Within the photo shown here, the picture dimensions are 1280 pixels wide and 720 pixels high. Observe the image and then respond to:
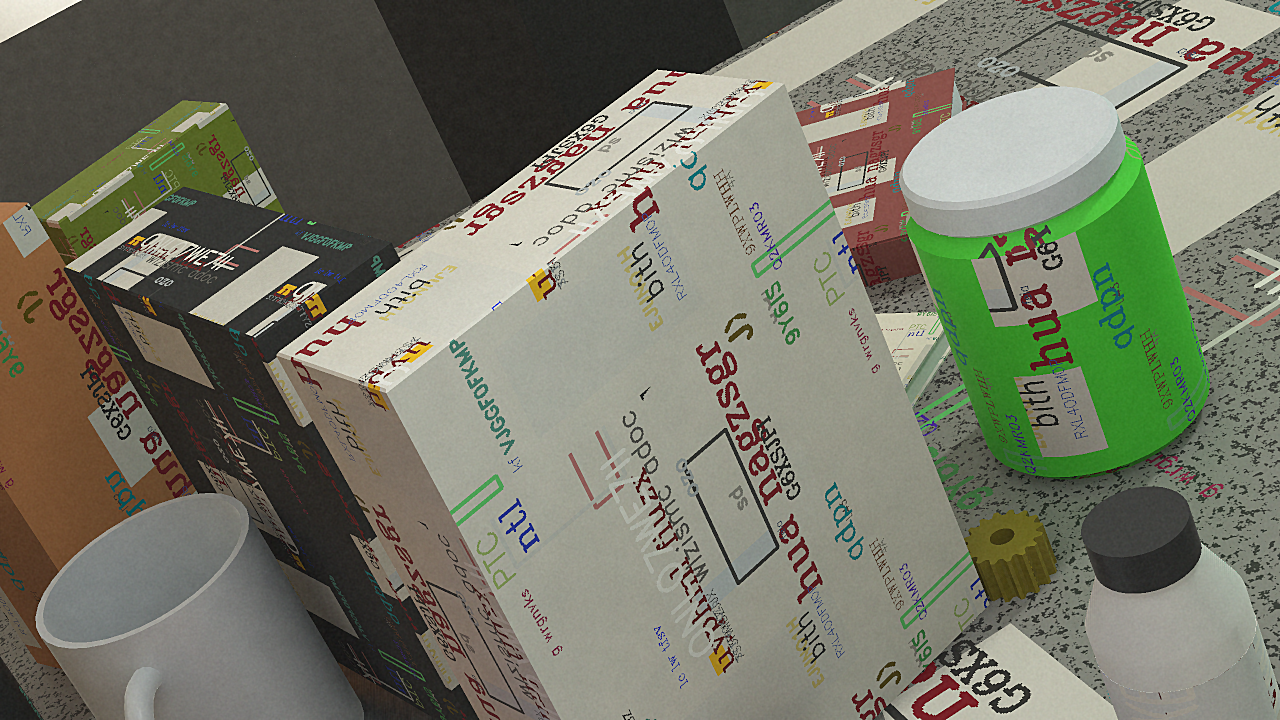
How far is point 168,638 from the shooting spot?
0.770 m

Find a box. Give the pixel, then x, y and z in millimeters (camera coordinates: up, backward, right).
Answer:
[648, 432], at (-22, -650, 3)

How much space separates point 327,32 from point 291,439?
3543mm

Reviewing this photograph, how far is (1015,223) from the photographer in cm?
74.2

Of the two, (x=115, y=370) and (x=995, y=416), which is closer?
(x=995, y=416)

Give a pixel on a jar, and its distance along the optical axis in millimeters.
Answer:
(1054,282), 749 millimeters

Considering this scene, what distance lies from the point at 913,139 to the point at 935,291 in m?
0.264

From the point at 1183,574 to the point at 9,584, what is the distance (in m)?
0.545

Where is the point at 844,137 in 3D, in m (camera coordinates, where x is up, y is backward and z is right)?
(0.108, -1.063, 0.099)

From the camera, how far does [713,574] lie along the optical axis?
26.62 inches

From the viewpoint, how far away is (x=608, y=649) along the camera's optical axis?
655mm

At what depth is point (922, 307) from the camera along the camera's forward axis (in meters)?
0.943

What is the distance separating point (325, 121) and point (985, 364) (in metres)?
3.109

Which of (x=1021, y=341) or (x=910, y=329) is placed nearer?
(x=1021, y=341)

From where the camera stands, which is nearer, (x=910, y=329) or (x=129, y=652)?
(x=129, y=652)

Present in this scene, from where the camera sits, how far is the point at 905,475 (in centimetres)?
72.1

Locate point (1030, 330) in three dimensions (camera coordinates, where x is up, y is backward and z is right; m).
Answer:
(0.010, -0.760, 0.135)

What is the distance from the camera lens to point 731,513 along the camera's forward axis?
0.676 metres

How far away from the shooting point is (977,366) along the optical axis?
78.6cm
